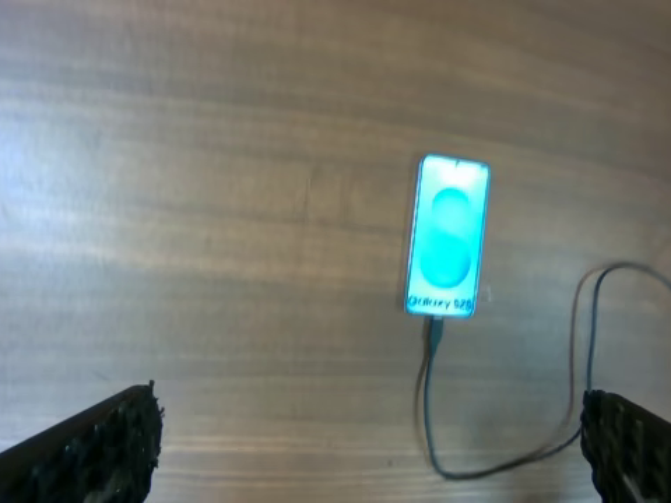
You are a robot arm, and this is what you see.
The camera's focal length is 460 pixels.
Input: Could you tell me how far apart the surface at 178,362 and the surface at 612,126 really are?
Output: 0.483 meters.
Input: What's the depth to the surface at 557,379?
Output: 0.451 meters.
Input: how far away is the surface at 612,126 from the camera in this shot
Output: 0.453 meters.
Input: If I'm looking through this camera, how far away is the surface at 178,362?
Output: 0.383 meters.
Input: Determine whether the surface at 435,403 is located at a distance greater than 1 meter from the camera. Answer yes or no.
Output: No.
